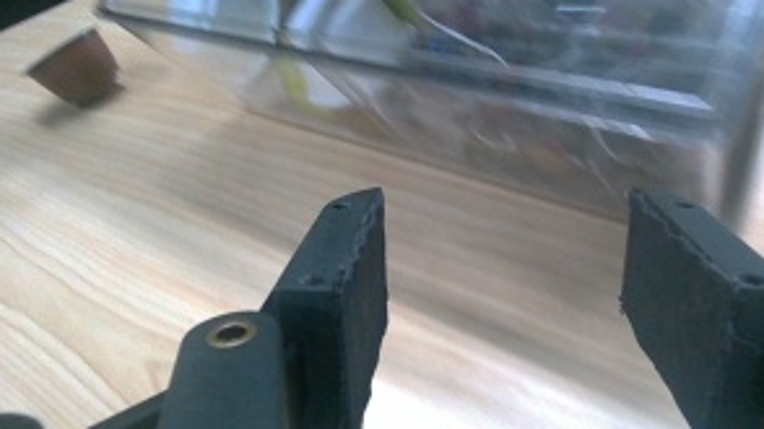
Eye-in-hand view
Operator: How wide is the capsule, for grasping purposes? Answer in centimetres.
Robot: 4.1 centimetres
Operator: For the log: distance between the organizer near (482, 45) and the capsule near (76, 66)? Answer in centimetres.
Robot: 29.3 centimetres
